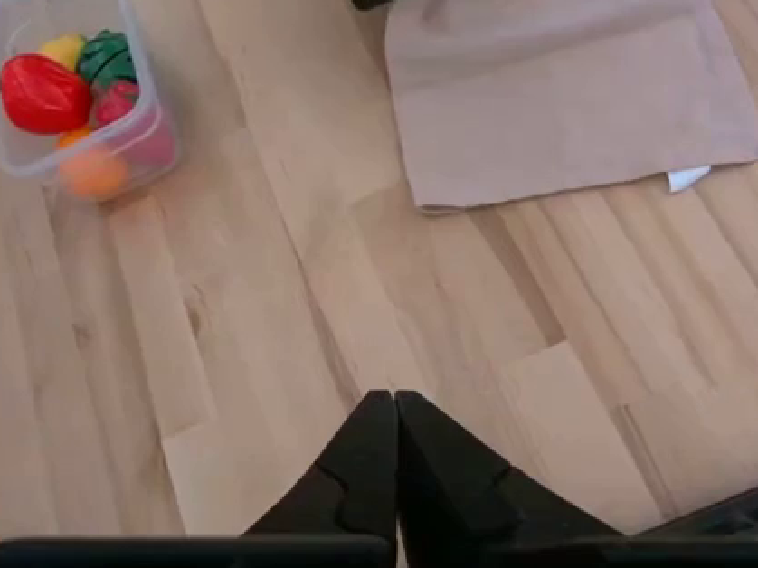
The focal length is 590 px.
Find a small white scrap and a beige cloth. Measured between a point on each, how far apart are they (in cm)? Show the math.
Small white scrap: pixel (681, 179), depth ≈ 37.7 cm
Beige cloth: pixel (568, 84), depth ≈ 40.8 cm
Gap in the image plane ≈ 9.6 cm
Depth gap = 40.8 − 37.7 = 3.1 cm
Total distance = √(gap in the image plane² + depth gap²) = √(9.6² + 3.1²) = 10.1 cm
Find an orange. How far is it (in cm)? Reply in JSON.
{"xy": [93, 172], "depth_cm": 42.6}
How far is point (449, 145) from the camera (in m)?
0.417
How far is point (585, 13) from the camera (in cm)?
40.8
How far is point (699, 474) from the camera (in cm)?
33.8
